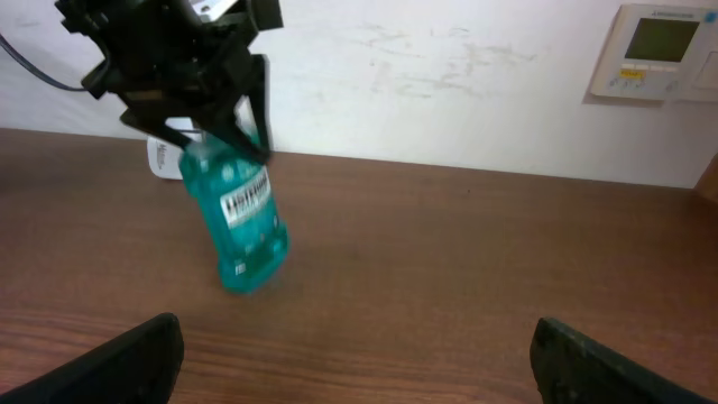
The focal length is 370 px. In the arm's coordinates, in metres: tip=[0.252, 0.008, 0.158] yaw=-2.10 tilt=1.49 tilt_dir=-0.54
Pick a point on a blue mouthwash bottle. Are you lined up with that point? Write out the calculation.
Blue mouthwash bottle: at (226, 180)
Going straight down, the gripper lands: below the image
Offset right in the image ≈ -0.093 m
Offset up in the image ≈ 0.173 m
Image right, in the arm's axes = (cos(yaw), sin(yaw)) = (cos(-2.10), sin(-2.10)) = (-0.505, -0.863)
Image up, in the arm's axes = (-sin(yaw), cos(yaw)) = (0.863, -0.505)
Move = offset right × image right + offset up × image up = -0.093 × (-0.505, -0.863) + 0.173 × (0.863, -0.505) = (0.196, -0.007) m
Target = tip + move = (0.252, 0.008) + (0.196, -0.007) = (0.448, 0.001) m
Distance to move = √(0.196² + (-0.007)²) = 0.196 m
Lined up (within 0.02 m)? 0.196 ≥ 0.02, so no
